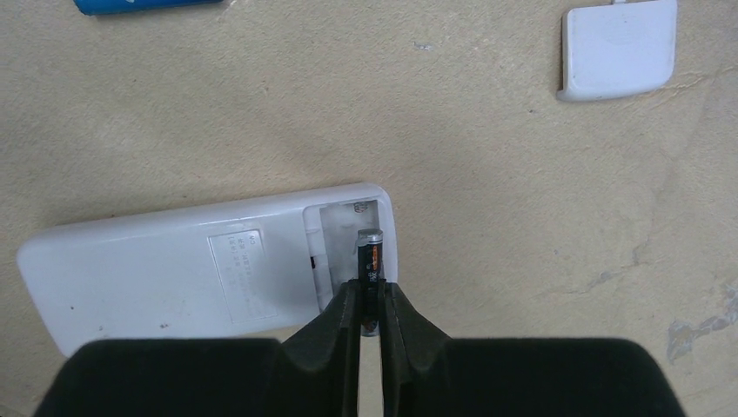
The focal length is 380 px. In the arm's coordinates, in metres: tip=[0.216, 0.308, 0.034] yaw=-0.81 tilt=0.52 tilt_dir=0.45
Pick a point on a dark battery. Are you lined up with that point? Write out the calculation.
Dark battery: at (370, 234)
Where the gripper would land: (371, 280)
Offset right in the image ≈ 0.000 m
Offset up in the image ≈ 0.020 m
Image right, in the arm's axes = (cos(yaw), sin(yaw)) = (cos(-0.81), sin(-0.81)) = (0.689, -0.724)
Image up, in the arm's axes = (-sin(yaw), cos(yaw)) = (0.724, 0.689)
Move = offset right · image right + offset up · image up = 0.000 · (0.689, -0.724) + 0.020 · (0.724, 0.689) = (0.014, 0.014) m
Goal = tip + move = (0.216, 0.308) + (0.014, 0.014) = (0.230, 0.322) m
Length of the move = √(0.014² + 0.014²) = 0.01980 m
Lined up (within 0.02 m)? 0.01980 < 0.02, so yes
